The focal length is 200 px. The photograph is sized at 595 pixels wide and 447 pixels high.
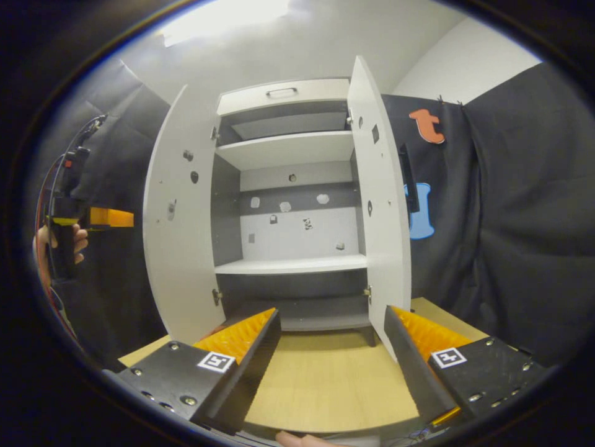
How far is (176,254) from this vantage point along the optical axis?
0.397 metres

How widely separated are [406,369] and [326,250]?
29.68 inches

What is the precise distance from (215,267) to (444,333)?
620 mm

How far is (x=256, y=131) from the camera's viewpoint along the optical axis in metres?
0.759

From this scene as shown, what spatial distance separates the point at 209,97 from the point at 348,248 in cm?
85.7

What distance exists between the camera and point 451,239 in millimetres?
776

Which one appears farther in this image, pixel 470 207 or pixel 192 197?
pixel 470 207

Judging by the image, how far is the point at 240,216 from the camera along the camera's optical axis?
2.801 ft

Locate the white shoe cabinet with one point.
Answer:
(289, 265)

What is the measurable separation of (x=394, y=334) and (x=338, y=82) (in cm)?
80.8

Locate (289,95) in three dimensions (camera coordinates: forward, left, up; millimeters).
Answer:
(569, 51, 511)

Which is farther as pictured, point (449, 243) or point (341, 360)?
point (449, 243)

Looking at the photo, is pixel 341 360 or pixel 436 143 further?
pixel 436 143

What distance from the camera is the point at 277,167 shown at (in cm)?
84.1

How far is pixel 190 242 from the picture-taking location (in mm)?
462

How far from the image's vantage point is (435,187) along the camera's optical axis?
78.9 cm

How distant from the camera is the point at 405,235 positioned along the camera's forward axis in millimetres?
272

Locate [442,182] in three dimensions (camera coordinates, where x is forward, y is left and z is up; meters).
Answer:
(0.778, -0.716, 0.246)
